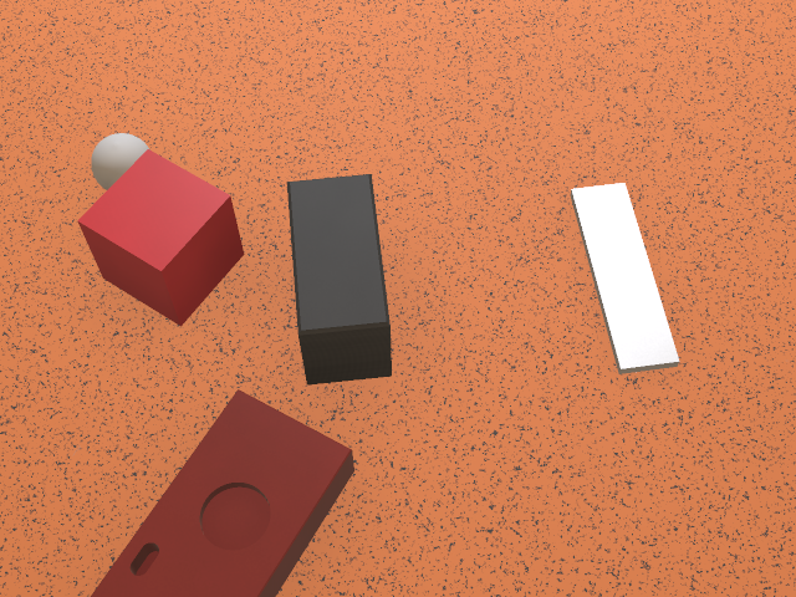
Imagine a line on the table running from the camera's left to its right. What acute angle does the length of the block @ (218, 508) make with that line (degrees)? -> 60 deg
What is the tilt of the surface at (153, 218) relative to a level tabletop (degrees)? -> 0 deg
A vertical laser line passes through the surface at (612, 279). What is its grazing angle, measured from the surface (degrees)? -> 90 deg
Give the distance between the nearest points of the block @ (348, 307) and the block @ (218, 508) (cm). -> 2 cm
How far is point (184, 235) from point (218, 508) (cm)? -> 11 cm
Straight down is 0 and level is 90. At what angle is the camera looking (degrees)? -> 31 deg
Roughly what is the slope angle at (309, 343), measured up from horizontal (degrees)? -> 90 deg
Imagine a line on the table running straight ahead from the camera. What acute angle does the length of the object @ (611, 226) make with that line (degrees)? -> 7 deg
